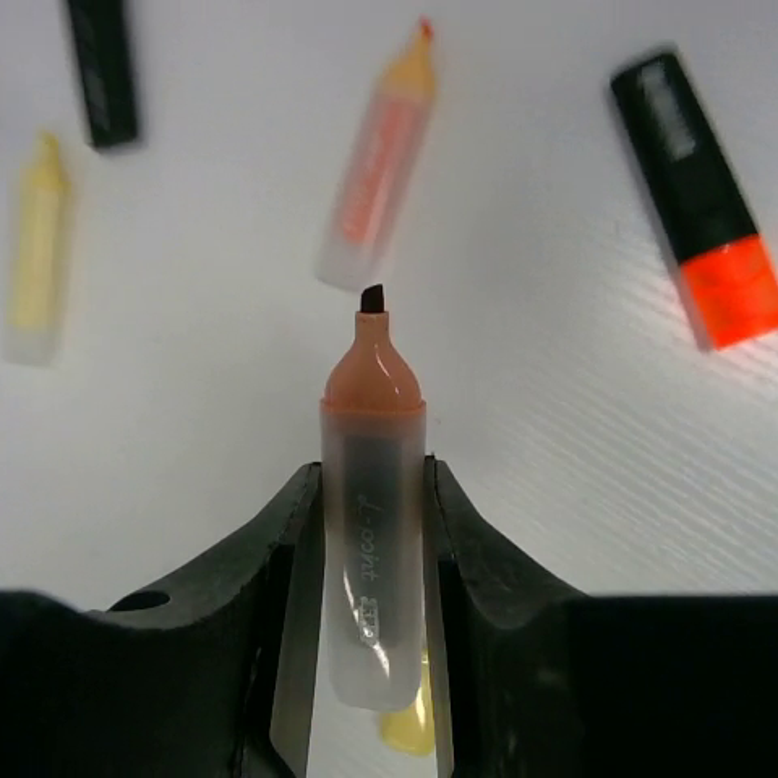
Q1. Find the true width of the yellow marker at (33,307). Round it.
A1. about 2cm

Q2. How long is the yellow marker at (33,307) please? Round it.
A2. about 10cm

